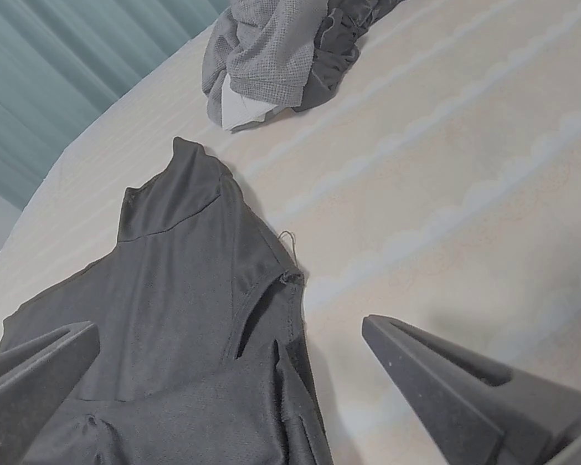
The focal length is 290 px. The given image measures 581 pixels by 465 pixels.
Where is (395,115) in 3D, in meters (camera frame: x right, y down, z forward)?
(0.092, -0.094, 0.228)

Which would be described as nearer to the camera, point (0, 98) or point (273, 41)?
point (273, 41)

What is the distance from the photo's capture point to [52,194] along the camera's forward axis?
0.76m

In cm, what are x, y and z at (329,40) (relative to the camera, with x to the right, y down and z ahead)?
(5.2, -20.6, 27.7)

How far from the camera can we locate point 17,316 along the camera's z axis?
1.233 ft

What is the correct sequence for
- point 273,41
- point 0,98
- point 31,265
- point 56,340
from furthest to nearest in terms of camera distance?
point 0,98
point 31,265
point 273,41
point 56,340

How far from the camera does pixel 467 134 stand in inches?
7.31

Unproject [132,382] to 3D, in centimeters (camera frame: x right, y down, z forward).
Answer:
(-12.2, 12.9, 20.3)

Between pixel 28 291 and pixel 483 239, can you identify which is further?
pixel 28 291

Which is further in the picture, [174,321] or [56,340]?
[174,321]

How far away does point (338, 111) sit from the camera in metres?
0.27

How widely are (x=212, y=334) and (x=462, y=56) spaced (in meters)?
0.31

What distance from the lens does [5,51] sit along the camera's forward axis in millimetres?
903

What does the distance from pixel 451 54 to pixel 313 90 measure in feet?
0.46

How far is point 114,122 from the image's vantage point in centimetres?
83.5

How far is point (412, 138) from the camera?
209 millimetres

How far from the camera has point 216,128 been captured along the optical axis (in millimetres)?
373

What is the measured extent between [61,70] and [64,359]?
187.0cm

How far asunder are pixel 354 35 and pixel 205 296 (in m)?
0.34

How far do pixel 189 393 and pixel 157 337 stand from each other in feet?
0.22

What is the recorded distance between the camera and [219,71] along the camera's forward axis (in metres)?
0.35

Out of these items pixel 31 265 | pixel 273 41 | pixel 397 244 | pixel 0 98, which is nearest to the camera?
pixel 397 244

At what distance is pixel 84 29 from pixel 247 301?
1.70 meters
